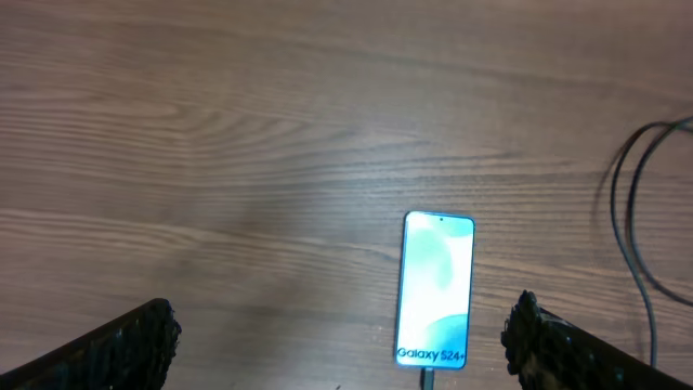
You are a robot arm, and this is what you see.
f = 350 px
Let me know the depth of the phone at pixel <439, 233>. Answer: 37.0 centimeters
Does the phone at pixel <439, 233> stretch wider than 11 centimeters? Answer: No
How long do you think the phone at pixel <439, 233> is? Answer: 15.8 centimeters
